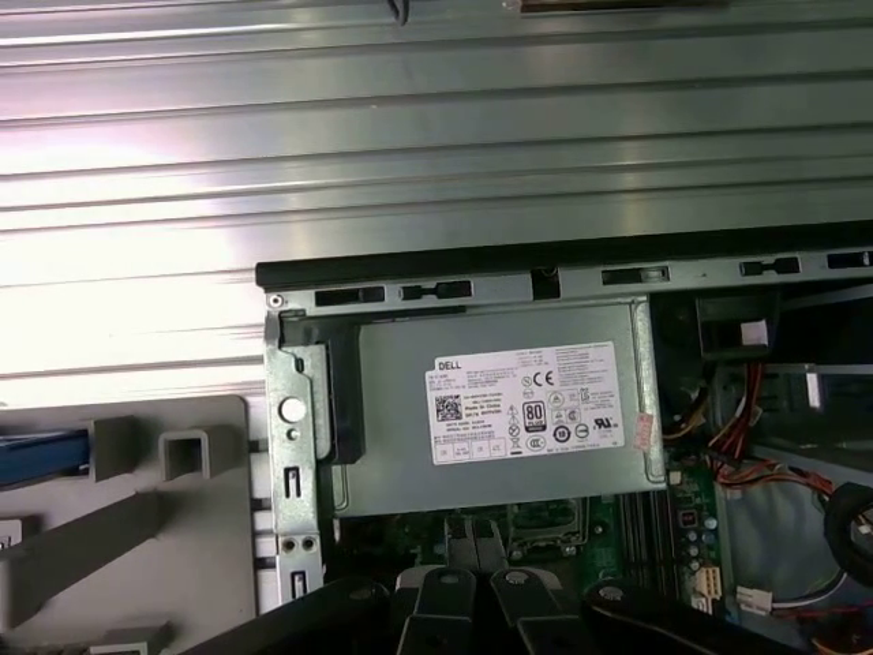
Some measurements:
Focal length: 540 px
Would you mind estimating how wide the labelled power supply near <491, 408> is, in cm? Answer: 8.9 centimeters.
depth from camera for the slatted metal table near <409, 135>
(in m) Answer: 0.384 meters.
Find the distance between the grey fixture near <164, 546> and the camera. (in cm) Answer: 35.9 centimeters.
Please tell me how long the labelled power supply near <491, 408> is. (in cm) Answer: 13.4 centimeters.
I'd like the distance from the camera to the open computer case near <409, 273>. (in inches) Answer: 8.2 inches.
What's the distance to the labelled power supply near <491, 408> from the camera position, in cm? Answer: 21.6 centimeters.
